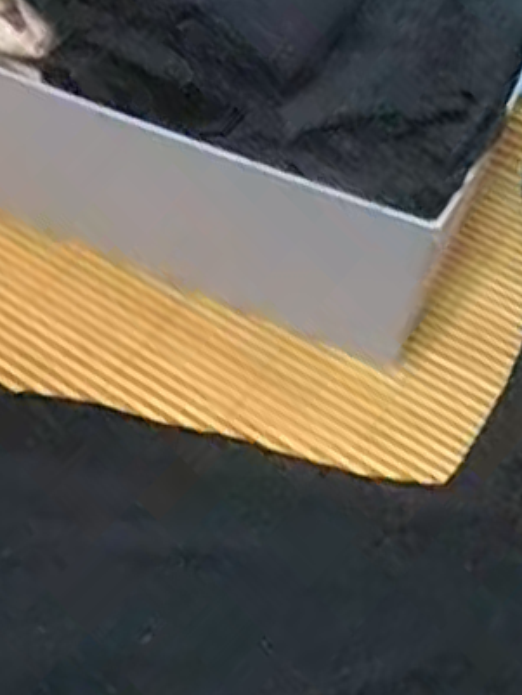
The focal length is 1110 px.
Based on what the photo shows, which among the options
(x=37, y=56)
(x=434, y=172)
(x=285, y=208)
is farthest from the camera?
(x=285, y=208)

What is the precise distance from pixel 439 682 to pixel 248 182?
41.6 cm

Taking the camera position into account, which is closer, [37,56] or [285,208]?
[37,56]

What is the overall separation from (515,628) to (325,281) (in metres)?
0.412

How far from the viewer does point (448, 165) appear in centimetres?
48.3

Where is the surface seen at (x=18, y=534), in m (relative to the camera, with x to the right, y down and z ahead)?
(-0.102, 0.078, 0.487)

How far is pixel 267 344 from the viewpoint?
561mm

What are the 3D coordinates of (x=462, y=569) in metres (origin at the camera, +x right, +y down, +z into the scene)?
(0.085, 0.092, 0.484)

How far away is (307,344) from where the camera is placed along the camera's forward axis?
56.2 centimetres

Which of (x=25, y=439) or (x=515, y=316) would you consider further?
(x=515, y=316)

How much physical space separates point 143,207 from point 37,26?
249 mm

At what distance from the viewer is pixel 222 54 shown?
0.519 meters

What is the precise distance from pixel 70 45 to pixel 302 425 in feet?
0.691

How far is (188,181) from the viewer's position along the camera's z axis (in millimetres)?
760

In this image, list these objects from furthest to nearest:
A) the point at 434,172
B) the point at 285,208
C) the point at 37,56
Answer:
the point at 285,208
the point at 37,56
the point at 434,172

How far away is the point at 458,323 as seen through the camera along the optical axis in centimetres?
57.3

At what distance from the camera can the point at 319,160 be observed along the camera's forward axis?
480mm

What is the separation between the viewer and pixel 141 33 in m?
0.510

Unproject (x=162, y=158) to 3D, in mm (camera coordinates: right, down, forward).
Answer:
(-66, -127, 739)

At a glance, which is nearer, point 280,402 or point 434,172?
point 434,172

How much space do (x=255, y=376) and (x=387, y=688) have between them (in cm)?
16.1

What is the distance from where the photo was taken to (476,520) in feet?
1.637

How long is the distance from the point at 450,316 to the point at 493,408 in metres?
0.055
